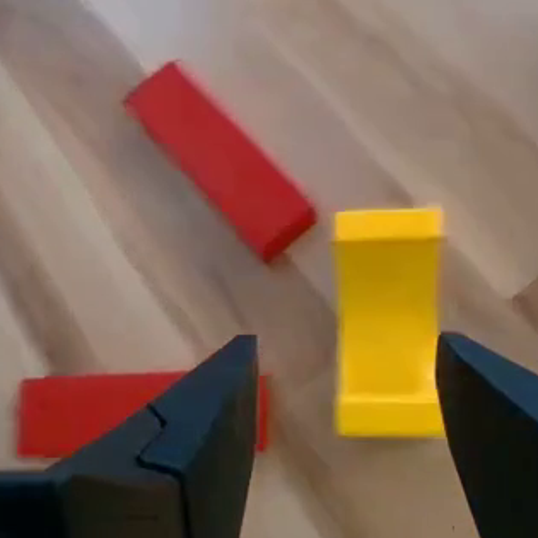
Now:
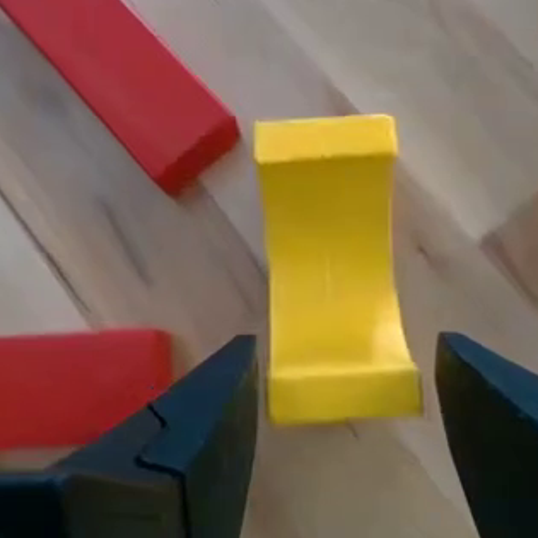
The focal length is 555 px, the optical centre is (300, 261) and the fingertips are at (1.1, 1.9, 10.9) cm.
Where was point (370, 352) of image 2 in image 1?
[419, 385]
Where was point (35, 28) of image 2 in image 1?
[168, 143]
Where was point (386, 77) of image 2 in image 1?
[436, 170]
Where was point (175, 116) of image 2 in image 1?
[269, 206]
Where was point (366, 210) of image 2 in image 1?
[418, 278]
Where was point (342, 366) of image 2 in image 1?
[396, 395]
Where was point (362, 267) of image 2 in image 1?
[414, 322]
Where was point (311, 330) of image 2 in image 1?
[373, 368]
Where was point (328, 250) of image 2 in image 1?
[389, 309]
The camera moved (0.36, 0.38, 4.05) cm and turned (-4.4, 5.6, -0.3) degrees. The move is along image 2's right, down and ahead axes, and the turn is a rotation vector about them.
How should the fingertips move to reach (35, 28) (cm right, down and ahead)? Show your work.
Same point in image 1: (168, 143)
Lens distortion: small
With the camera's turn undone = (168, 143) rotated by (4.4, -5.6, 0.3) degrees = (107, 93)
Shift in x = 107 - 35 = 72 px
Pixels from centre = 107 - 300 = -193 px
Depth = (focal length * move right - pixels from centre * move ahead) / shift = (555 * 0.36 - (-193) * 4.05) / 72 = (199.8 - (-781.65)) / 72 = 981.45 / 72 = 13.6 cm
Right of the camera = (x - centre x) * depth / focal length = (35 - 300) * 13.6 / 555 = -6.5 cm
Down from the camera = (y - centre y) * depth / focal length = (28 - 261) * 13.6 / 555 = -5.7 cm
Offset = (right, down, depth) - fingertips = (-6.5, -5.7, 13.6) - (1.1, 1.9, 10.9) = (-7.6, -7.6, 2.7) cm
Would the fingertips close on that exact spot? no
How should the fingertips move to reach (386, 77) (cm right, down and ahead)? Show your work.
Same point in image 1: (436, 170)
Lens distortion: small
With the camera's turn undone = (436, 170) rotated by (4.4, -5.6, 0.3) degrees = (382, 128)
Shift in y = 128 - 77 = 51 px
Pixels from centre = 128 - 261 = -133 px
Depth = (focal length * move down - pixels from centre * move ahead) / shift = (555 * 0.38 - (-133) * 4.05) / 51 = (210.9 - (-538.65)) / 51 = 749.55 / 51 = 14.7 cm
Right of the camera = (x - centre x) * depth / focal length = (386 - 300) * 14.7 / 555 = 2.3 cm
Down from the camera = (y - centre y) * depth / focal length = (77 - 261) * 14.7 / 555 = -4.9 cm
Offset = (right, down, depth) - fingertips = (2.3, -4.9, 14.7) - (1.1, 1.9, 10.9) = (1.2, -6.8, 3.8) cm
Would the fingertips close on that exact spot? no
